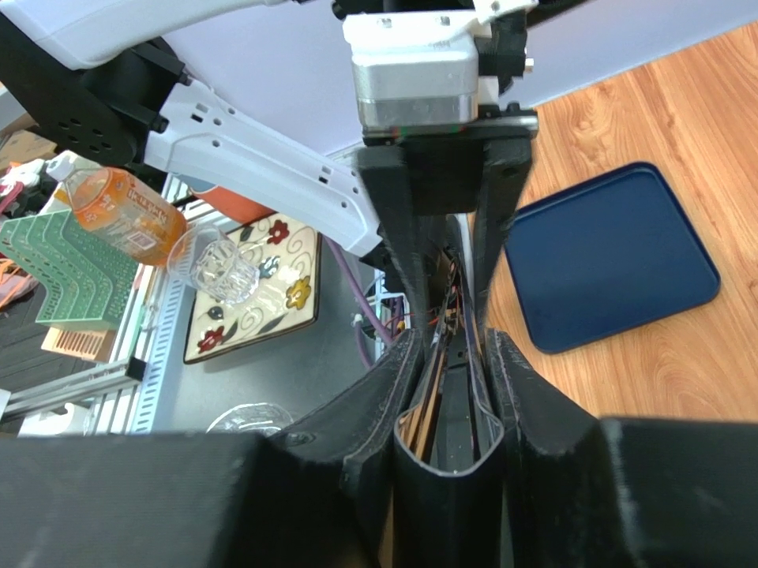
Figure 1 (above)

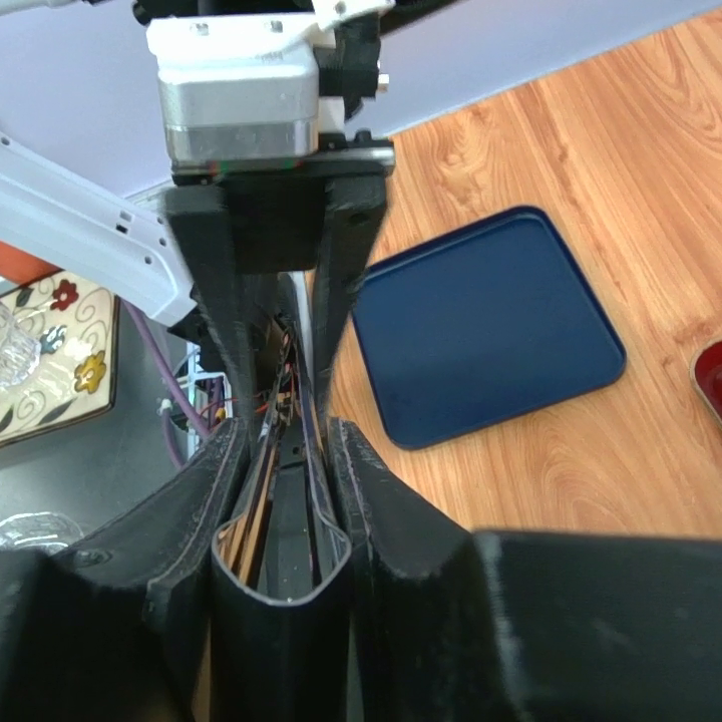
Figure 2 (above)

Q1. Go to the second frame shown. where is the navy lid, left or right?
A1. Right.

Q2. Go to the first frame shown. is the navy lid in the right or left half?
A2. Right.

